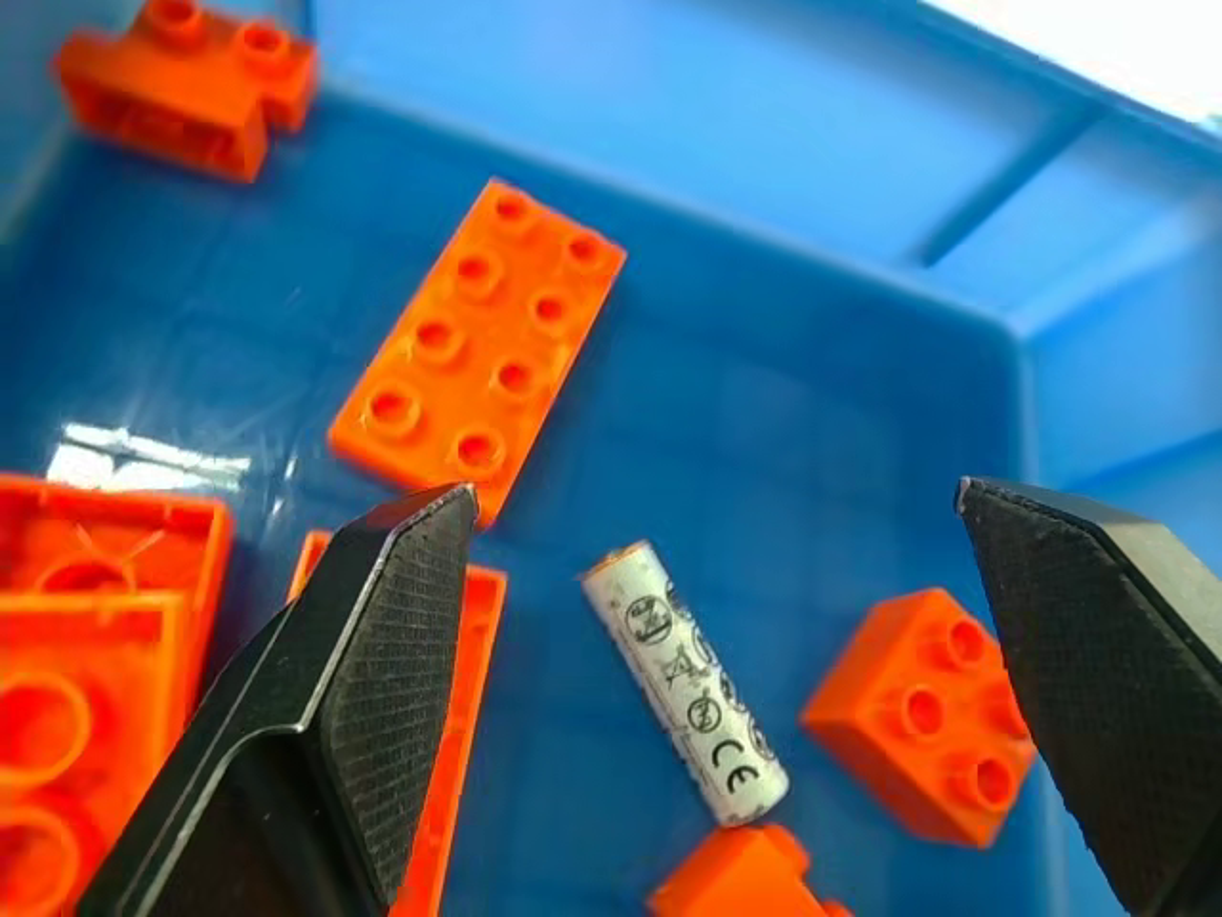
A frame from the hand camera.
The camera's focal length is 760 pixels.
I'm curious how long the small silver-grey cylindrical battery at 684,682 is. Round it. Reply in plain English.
It comes to about 5 cm.

